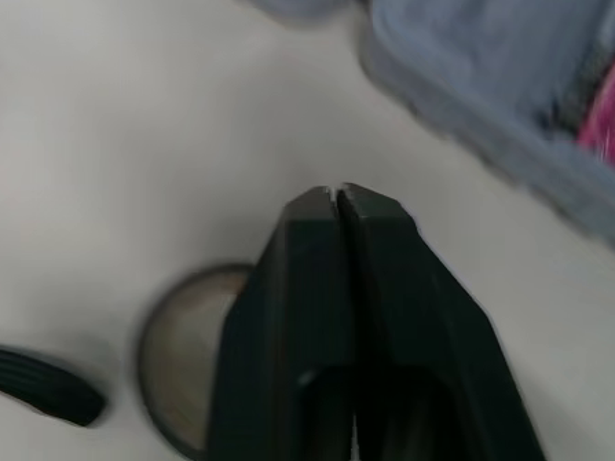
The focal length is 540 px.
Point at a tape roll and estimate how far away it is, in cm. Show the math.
Position in the image: (180, 362)
Opposite edges: (161, 434), (204, 268)
Span in the image = √((204 - 161)² + (434 - 268)²) = 171 px
Real span ≈ 3.6 cm
Depth = focal length · real span / span in the image = 540 · 3.6 / 171 = 11.4 cm
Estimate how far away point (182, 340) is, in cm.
11.9
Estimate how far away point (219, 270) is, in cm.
12.9
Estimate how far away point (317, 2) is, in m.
0.16
